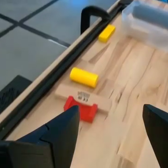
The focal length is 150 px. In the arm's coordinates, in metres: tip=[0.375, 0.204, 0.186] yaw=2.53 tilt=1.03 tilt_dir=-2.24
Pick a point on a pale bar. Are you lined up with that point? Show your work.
Pale bar: at (82, 97)
Going straight down, the gripper lands at: (93, 167)
Error right in the image ≈ -0.027 m
Error up in the image ≈ 0.129 m
Image right, in the arm's axes = (cos(yaw), sin(yaw)) = (cos(2.53), sin(2.53)) = (-0.819, 0.574)
Image up, in the arm's axes = (-sin(yaw), cos(yaw)) = (-0.574, -0.819)
Move = error right · image right + error up · image up = -0.027 · (-0.819, 0.574) + 0.129 · (-0.574, -0.819) = (-0.052, -0.121) m
Goal = tip + move = (0.375, 0.204) + (-0.052, -0.121) = (0.323, 0.083) m
Distance to move = √((-0.052)² + (-0.121)²) = 0.132 m
Lined up (within 0.02 m)? 0.132 ≥ 0.02, so no
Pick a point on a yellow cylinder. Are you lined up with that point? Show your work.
Yellow cylinder: at (83, 77)
Going straight down, the gripper lands at: (93, 167)
Error right in the image ≈ -0.027 m
Error up in the image ≈ 0.174 m
Image right, in the arm's axes = (cos(yaw), sin(yaw)) = (cos(2.53), sin(2.53)) = (-0.819, 0.574)
Image up, in the arm's axes = (-sin(yaw), cos(yaw)) = (-0.574, -0.819)
Move = error right · image right + error up · image up = -0.027 · (-0.819, 0.574) + 0.174 · (-0.574, -0.819) = (-0.078, -0.158) m
Goal = tip + move = (0.375, 0.204) + (-0.078, -0.158) = (0.297, 0.046) m
Distance to move = √((-0.078)² + (-0.158)²) = 0.176 m
Lined up (within 0.02 m)? 0.176 ≥ 0.02, so no
